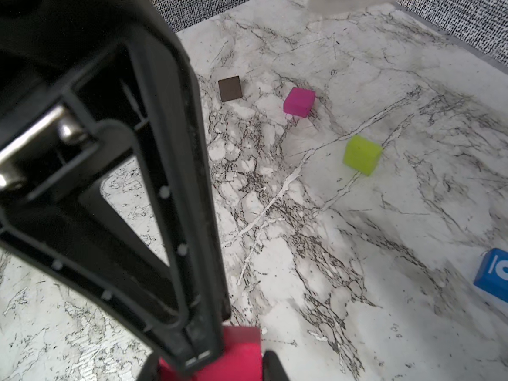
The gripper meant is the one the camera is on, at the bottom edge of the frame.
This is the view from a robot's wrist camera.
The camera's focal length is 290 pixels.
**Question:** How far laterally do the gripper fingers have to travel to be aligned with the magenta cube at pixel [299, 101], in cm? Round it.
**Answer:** Right 11 centimeters

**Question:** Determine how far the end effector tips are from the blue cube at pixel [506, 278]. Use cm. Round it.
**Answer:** 26 centimeters

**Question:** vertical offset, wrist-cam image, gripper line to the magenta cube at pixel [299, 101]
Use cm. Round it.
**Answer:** Up 3 centimeters

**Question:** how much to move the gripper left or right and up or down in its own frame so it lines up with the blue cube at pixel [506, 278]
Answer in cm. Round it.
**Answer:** Right 22 centimeters, down 6 centimeters

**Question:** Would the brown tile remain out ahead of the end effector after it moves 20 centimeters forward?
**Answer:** Yes

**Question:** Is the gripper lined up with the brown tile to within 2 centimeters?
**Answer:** No

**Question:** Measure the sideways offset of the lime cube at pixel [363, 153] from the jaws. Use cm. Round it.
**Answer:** Right 15 centimeters

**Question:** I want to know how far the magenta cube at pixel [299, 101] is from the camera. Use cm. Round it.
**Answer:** 36 centimeters

